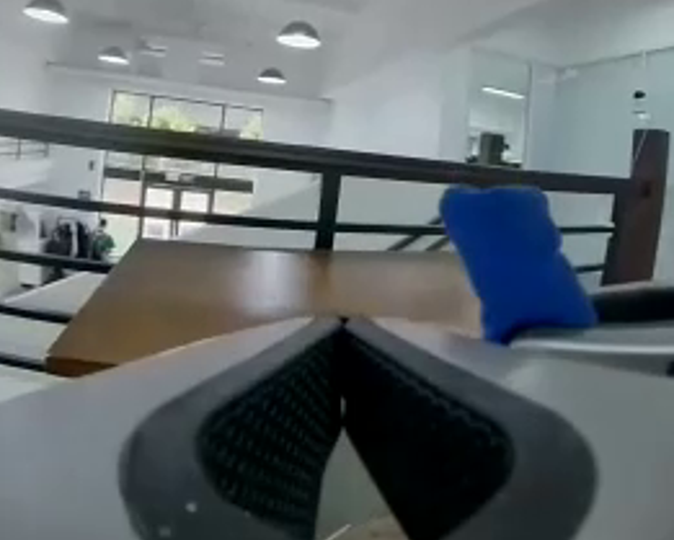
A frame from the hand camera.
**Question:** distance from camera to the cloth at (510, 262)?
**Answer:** 0.15m.

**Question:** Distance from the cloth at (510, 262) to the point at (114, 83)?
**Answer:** 6.84m.

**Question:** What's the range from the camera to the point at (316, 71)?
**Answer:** 5.60m.

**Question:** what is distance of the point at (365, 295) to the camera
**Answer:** 0.82m.

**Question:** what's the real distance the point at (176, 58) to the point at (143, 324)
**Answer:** 6.19m.

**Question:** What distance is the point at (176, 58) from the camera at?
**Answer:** 5.25m.

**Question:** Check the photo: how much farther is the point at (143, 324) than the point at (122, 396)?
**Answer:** 0.48m.

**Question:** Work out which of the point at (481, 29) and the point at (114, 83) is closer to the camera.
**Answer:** The point at (481, 29).

